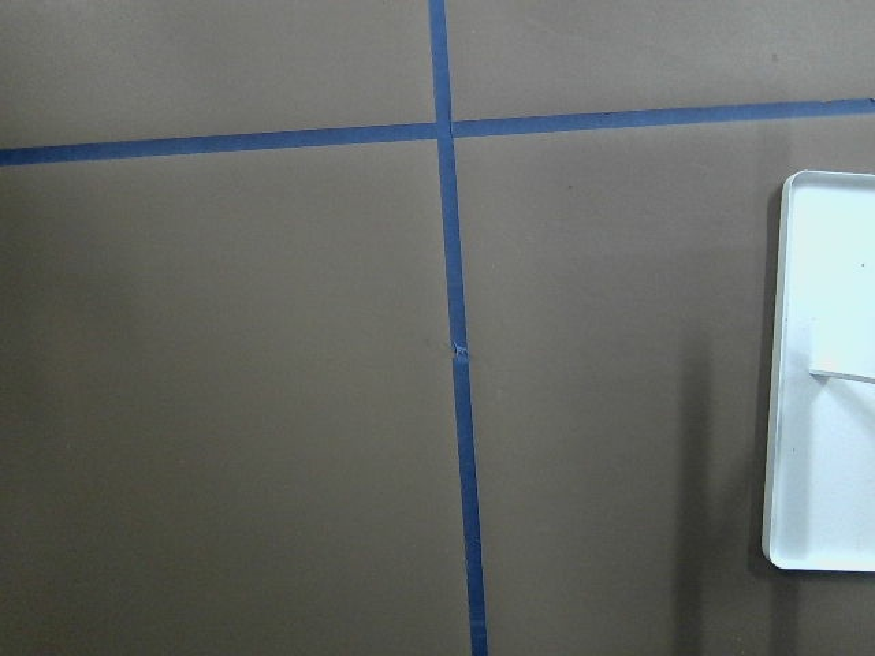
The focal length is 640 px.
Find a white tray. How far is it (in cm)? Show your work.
Pixel: (818, 513)
Edges: (818, 172), (818, 569)
Size in the image = 569 - 172 = 397 px
Real size ~ 24.3 cm
Distance = focal length * real size / size in the image = 640 * 24.3 / 397 = 39.2 cm
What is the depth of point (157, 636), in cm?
38.0
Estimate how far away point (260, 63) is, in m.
0.380
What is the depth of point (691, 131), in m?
0.387
